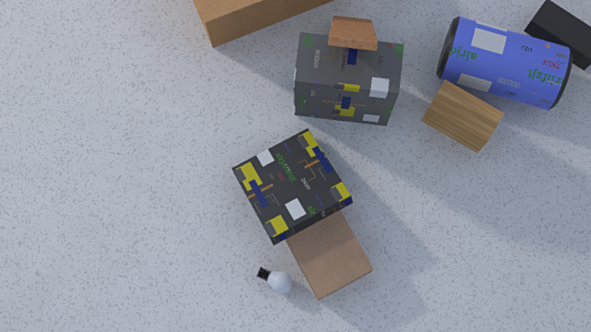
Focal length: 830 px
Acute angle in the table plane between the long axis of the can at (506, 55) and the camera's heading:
71°
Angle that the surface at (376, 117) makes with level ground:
90°
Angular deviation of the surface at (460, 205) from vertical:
90°
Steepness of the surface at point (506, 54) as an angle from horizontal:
7°
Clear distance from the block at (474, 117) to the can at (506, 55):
7 mm
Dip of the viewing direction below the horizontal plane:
78°
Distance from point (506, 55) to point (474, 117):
68 mm
